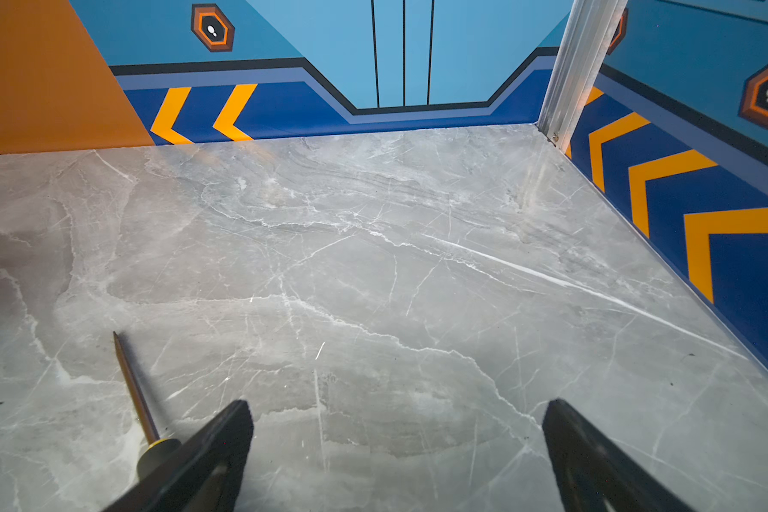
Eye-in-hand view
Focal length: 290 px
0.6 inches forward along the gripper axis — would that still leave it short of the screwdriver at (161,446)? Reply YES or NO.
YES
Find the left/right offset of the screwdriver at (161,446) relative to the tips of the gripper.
Should be 4.7 inches left.
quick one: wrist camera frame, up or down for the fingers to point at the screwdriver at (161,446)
Down, as the camera sees it.
